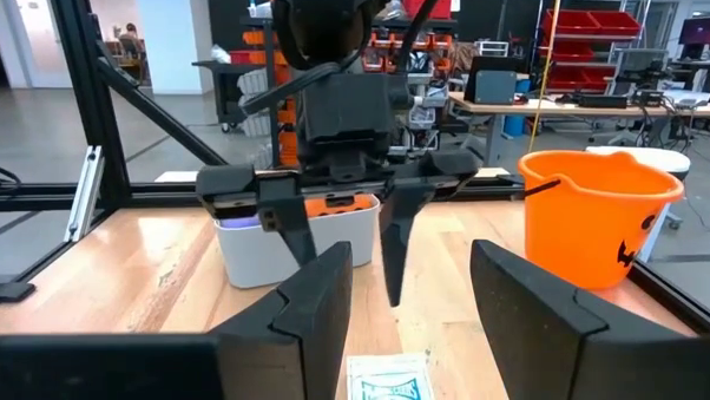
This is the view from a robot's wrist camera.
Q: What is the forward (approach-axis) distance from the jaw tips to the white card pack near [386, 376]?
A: 15.2 cm.
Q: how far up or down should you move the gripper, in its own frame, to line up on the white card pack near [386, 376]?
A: Down 20.8 cm.
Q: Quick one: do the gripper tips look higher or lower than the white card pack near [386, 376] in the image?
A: Higher.
